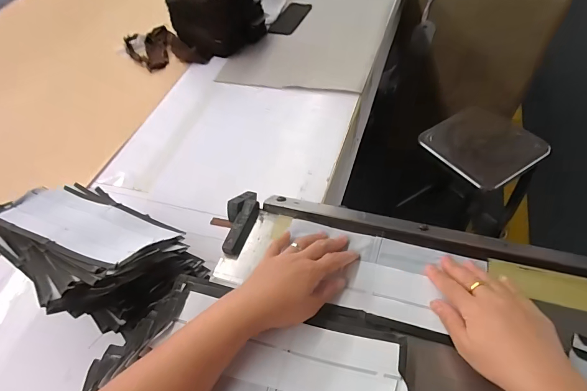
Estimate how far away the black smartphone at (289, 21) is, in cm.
94.9
